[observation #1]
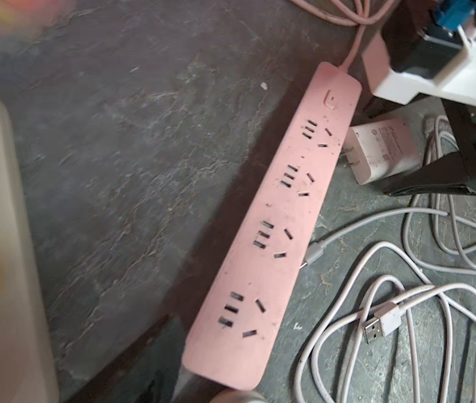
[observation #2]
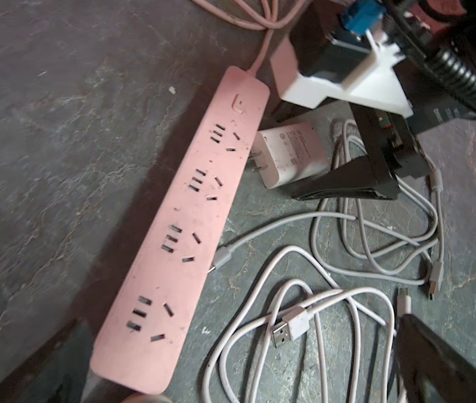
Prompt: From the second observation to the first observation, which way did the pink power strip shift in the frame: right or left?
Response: right

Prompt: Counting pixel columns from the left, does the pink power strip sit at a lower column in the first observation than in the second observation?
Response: no

